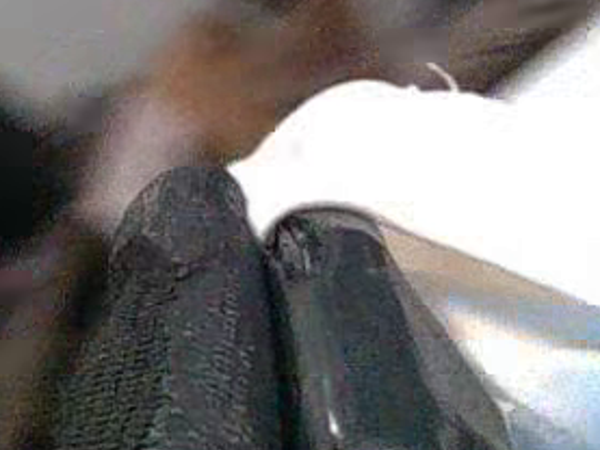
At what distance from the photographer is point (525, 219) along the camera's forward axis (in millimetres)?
87

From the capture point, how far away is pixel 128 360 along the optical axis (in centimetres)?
6.6

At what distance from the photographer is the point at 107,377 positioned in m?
0.07

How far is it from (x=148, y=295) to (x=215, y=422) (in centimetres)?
1.3

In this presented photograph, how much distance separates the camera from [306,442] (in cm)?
6.5

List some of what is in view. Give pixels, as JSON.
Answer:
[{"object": "white garment", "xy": [388, 146]}]

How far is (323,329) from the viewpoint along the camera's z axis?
0.07m

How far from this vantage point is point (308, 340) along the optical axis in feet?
0.23

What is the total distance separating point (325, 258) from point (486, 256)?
0.054 ft

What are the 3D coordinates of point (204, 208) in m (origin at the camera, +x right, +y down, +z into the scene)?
(-0.009, -0.002, 0.085)

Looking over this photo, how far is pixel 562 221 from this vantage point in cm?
8.7

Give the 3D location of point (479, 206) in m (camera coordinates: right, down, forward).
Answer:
(0.017, -0.002, 0.088)

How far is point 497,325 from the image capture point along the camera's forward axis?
0.09 meters
